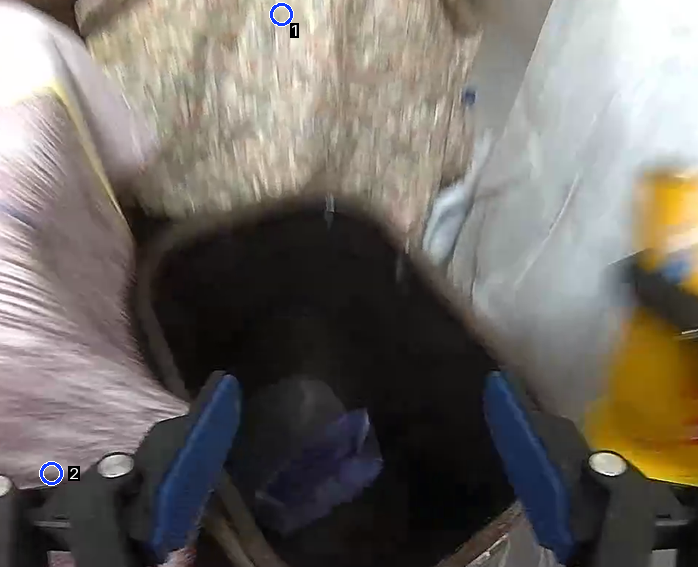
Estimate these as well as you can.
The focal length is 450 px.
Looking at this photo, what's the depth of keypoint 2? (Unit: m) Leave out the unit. 0.086
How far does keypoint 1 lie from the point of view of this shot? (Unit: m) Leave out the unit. 0.473
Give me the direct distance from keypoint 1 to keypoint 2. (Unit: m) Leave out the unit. 0.536
